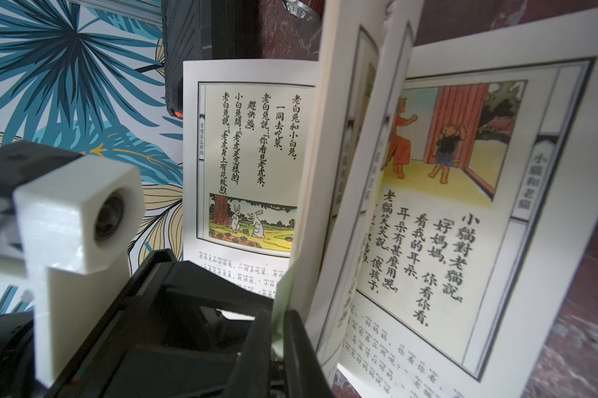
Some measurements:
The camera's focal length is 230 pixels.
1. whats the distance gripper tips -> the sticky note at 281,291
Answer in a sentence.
Measured from the fingertips, the sticky note at 281,291 is 0.013 m away.
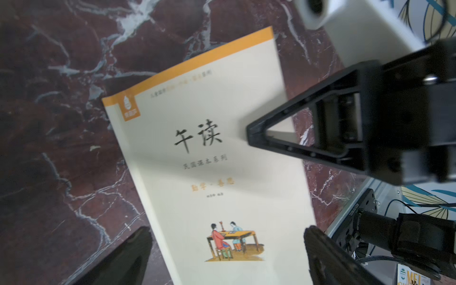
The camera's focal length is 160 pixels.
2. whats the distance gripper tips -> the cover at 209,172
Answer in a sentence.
Measured from the fingertips, the cover at 209,172 is 0.056 m away.
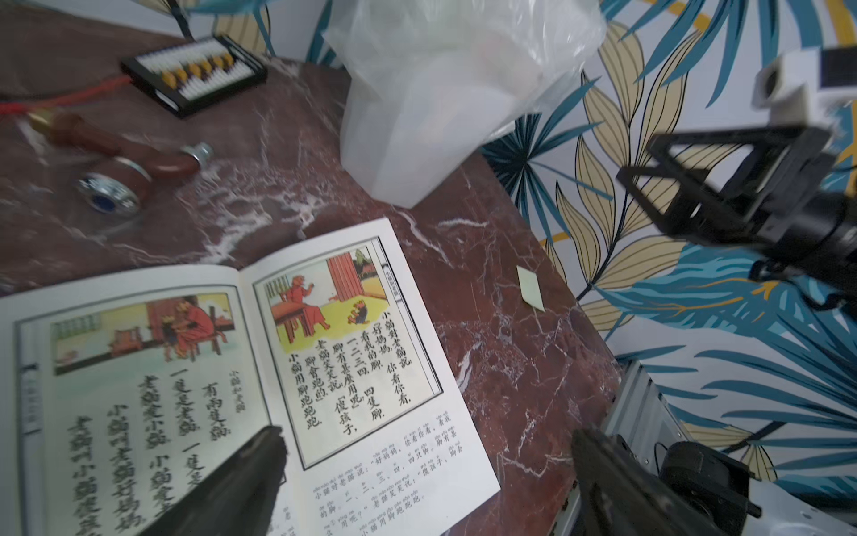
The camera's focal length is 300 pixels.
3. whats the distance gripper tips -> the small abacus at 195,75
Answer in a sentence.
Measured from the fingertips, the small abacus at 195,75 is 0.449 m away.
